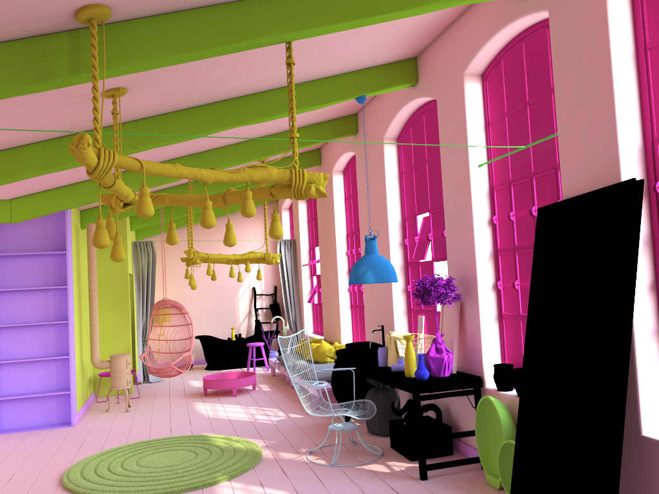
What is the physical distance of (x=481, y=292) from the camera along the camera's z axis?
5.18 m

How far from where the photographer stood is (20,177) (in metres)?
5.08

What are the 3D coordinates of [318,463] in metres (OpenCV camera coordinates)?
(-0.10, 2.00, 5.44)

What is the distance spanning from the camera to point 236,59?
4630 mm

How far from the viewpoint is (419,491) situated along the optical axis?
460cm

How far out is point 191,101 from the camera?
5.33 m

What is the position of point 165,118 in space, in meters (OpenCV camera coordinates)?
(-1.57, -1.29, 5.43)

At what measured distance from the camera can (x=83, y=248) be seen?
9.21 meters

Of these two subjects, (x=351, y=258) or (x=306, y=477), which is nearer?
(x=306, y=477)

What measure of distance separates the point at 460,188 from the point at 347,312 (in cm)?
440

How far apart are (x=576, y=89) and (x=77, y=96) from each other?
3.63m

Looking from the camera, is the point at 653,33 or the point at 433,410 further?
the point at 433,410

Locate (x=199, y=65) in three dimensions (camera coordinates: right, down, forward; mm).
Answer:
(-1025, -1489, 4510)

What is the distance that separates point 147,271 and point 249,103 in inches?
262

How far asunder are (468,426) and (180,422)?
393 centimetres

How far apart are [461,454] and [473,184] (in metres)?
2.59

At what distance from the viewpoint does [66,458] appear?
610cm

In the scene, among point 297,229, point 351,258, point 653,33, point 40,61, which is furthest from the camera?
point 297,229

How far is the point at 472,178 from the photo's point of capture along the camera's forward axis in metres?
5.24

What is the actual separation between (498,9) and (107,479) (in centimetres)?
533

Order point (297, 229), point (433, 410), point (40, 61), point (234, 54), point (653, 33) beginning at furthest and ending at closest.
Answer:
point (297, 229) → point (433, 410) → point (234, 54) → point (653, 33) → point (40, 61)

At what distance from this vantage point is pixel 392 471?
202 inches

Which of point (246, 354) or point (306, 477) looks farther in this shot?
point (246, 354)
